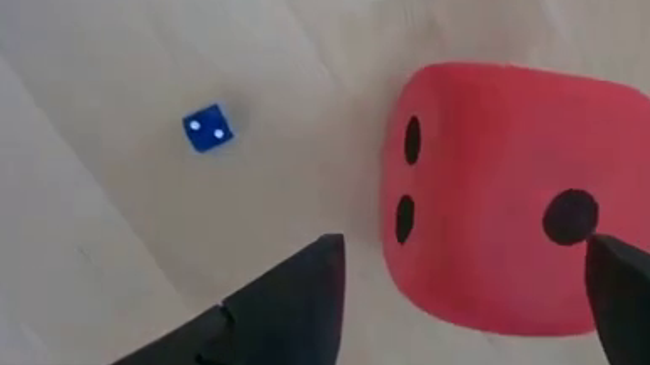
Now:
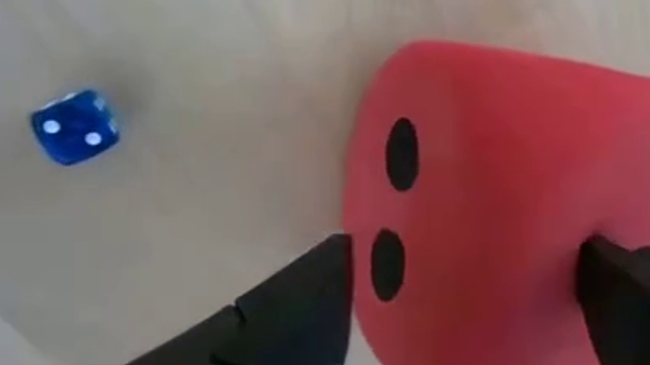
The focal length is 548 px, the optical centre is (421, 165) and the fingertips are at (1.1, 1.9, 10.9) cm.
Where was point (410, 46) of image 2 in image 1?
[427, 70]
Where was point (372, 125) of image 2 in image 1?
[397, 124]
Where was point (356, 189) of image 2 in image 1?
[388, 169]
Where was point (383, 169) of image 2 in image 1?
[402, 152]
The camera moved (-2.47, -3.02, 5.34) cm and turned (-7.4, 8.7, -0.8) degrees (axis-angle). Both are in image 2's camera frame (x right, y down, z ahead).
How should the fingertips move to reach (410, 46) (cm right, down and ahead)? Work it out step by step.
Same point in image 1: (427, 70)
Lens distortion: small
Without the rotation = (427, 70) rotated by (7.4, -8.7, 0.8) degrees = (344, -7)
Disparity in x = 344 - 410 = -66 px
Pixels from centre = 344 - 421 = -77 px
Depth = (focal length * move right - pixels from centre * move ahead) / disparity = (548 * (-2.47) - (-77) * 5.34) / (-66) = (-1353.56 - (-411.18)) / (-66) = -942.38 / (-66) = 14.3 cm
Right of the camera = (x - centre x) * depth / focal length = (410 - 421) * 14.3 / 548 = -0.3 cm
Down from the camera = (y - centre y) * depth / focal length = (46 - 165) * 14.3 / 548 = -3.1 cm
Offset = (right, down, depth) - fingertips = (-0.3, -3.1, 14.3) - (1.1, 1.9, 10.9) = (-1.4, -5.0, 3.4) cm
Between the fingers? no
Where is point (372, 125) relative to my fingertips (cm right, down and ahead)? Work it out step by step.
Same point in image 1: (397, 124)
Lens distortion: small
Without the rotation = (397, 124) rotated by (7.4, -8.7, 0.8) degrees = (312, 49)
Disparity in y = 49 - 125 = -76 px
Pixels from centre = 49 - 165 = -116 px
Depth = (focal length * move down - pixels from centre * move ahead) / disparity = (548 * (-3.02) - (-116) * 5.34) / (-76) = (-1654.96 - (-619.44)) / (-76) = -1035.52 / (-76) = 13.6 cm
Right of the camera = (x - centre x) * depth / focal length = (372 - 421) * 13.6 / 548 = -1.2 cm
Down from the camera = (y - centre y) * depth / focal length = (125 - 165) * 13.6 / 548 = -1.0 cm
Offset = (right, down, depth) - fingertips = (-1.2, -1.0, 13.6) - (1.1, 1.9, 10.9) = (-2.3, -2.9, 2.7) cm
Between the fingers? no
